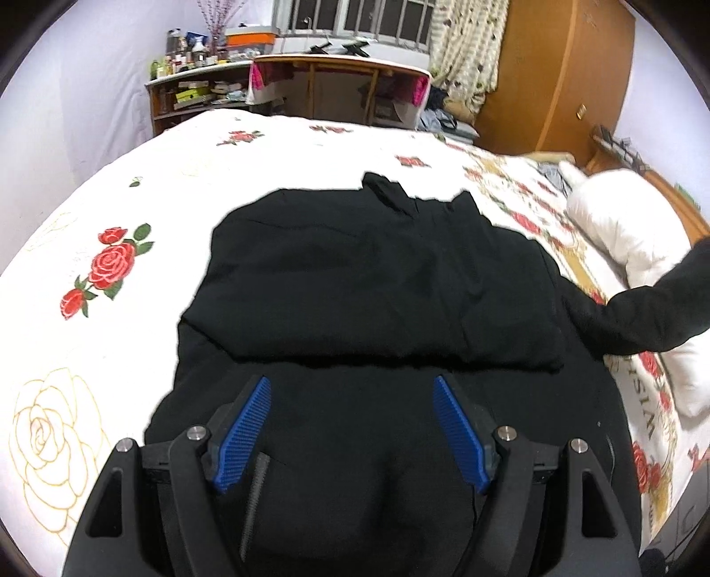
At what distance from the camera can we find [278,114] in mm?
1340

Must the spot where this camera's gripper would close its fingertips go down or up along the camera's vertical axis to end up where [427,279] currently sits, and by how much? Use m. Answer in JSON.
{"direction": "up", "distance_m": 0.059}

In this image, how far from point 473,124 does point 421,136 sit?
80.4 centimetres

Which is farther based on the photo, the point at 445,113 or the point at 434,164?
the point at 445,113

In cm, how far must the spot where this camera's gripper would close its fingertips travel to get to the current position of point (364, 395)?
7.7

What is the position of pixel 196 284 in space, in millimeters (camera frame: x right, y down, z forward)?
(-178, -24, 278)

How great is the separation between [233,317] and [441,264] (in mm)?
200

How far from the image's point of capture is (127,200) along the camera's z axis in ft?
1.126

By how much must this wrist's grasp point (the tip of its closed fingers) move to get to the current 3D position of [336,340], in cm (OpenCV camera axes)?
(-1.1, -0.7, 7.9)

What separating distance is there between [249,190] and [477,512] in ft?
1.771

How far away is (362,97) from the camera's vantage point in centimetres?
138.7

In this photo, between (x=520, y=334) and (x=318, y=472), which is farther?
(x=520, y=334)

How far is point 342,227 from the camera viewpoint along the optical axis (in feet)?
0.974

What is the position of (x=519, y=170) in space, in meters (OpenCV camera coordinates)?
(0.744, -0.596, 0.931)

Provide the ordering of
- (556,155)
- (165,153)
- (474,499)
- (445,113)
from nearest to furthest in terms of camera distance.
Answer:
(474,499)
(165,153)
(556,155)
(445,113)

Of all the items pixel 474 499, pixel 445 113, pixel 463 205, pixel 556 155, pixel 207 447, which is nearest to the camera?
pixel 207 447

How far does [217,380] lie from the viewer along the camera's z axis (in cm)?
18.1

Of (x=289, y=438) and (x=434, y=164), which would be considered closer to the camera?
(x=289, y=438)

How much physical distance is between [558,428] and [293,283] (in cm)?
29.0

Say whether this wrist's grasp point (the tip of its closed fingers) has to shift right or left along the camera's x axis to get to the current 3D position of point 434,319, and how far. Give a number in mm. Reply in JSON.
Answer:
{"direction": "right", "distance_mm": 68}

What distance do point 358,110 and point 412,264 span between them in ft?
5.378

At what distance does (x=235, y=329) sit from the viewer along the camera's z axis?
0.202 m

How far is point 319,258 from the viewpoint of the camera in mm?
257

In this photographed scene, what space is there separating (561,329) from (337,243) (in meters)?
0.297

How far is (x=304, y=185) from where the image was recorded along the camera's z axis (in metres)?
0.473

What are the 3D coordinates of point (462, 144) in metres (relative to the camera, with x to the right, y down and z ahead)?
(0.500, -0.723, 1.002)

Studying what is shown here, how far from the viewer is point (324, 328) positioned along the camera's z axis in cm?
21.3
